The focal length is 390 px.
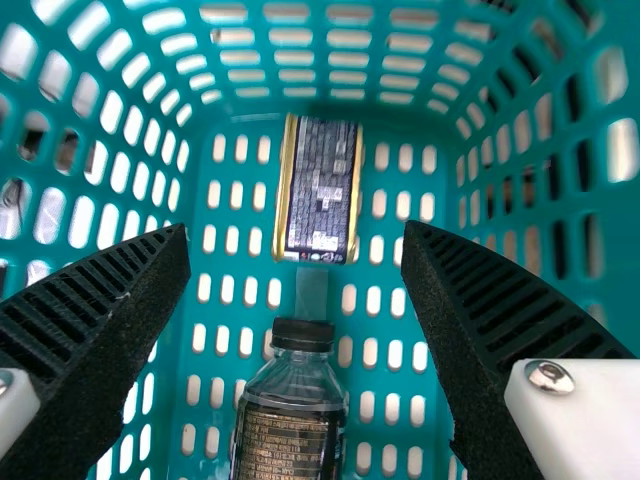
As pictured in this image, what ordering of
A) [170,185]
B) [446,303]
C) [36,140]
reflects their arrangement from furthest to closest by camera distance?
[170,185], [36,140], [446,303]

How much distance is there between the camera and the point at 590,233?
0.155 metres

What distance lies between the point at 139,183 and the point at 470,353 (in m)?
0.220

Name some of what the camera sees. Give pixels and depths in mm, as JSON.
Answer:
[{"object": "can", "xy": [320, 191], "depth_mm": 245}, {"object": "dark-labelled bottle", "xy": [288, 425], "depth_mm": 212}]

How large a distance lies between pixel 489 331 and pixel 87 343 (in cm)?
8.6

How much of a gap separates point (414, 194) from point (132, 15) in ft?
0.694

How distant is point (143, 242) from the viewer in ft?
0.387

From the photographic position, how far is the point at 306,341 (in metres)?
0.233

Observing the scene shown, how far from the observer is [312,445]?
0.695 feet

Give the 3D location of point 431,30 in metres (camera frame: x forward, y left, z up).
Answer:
(0.212, -0.061, 0.111)

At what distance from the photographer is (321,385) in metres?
0.229

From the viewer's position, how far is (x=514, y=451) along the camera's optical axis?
67 millimetres

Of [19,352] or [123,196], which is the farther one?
[123,196]

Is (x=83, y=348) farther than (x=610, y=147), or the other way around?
(x=610, y=147)

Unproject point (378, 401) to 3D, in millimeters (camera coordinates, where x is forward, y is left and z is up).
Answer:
(280, -42, -121)

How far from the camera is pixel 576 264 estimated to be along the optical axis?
16.3 centimetres

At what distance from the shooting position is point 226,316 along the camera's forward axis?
292 mm

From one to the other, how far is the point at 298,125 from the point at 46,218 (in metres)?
0.148
